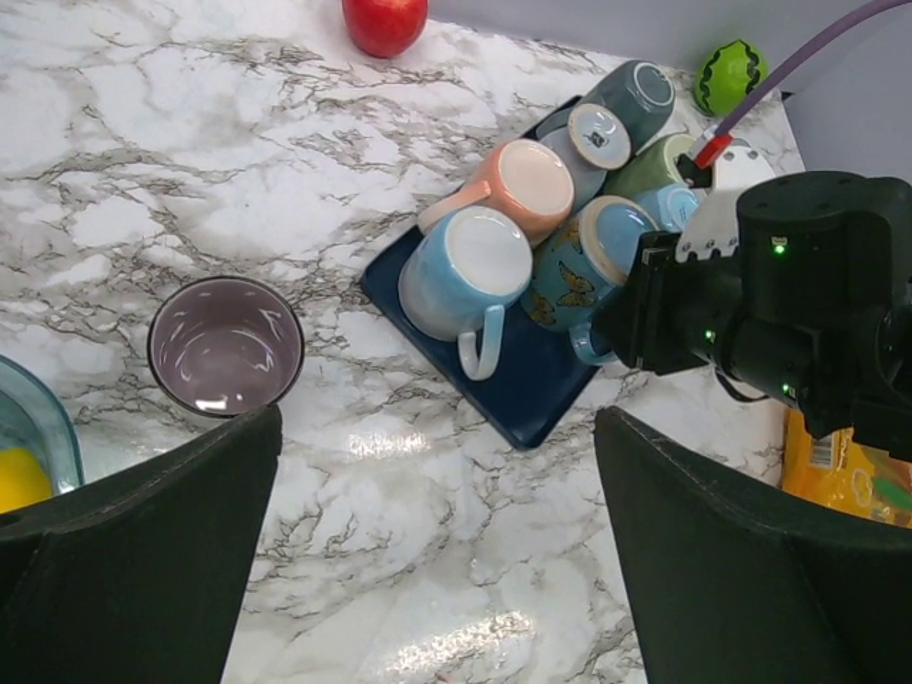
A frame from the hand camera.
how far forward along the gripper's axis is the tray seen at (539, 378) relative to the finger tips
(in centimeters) 22.7 centimeters
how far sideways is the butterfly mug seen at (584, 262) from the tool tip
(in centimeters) Right: 10.4 centimeters
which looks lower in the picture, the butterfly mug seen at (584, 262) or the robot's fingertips The robot's fingertips
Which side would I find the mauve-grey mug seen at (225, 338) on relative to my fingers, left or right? Left
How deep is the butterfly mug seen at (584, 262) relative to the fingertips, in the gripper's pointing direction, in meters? 0.249 meters
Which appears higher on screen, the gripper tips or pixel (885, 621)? The gripper tips
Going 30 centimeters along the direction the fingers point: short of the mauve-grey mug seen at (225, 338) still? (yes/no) No
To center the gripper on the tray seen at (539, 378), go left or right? Right
